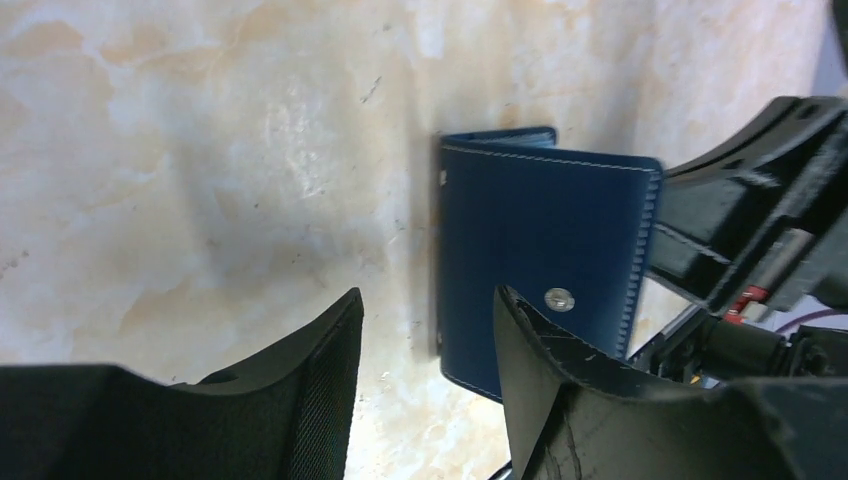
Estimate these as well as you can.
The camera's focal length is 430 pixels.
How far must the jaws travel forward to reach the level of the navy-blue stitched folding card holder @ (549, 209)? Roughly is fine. 21 millimetres.
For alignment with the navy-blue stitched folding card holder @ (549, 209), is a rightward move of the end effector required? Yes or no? Yes.
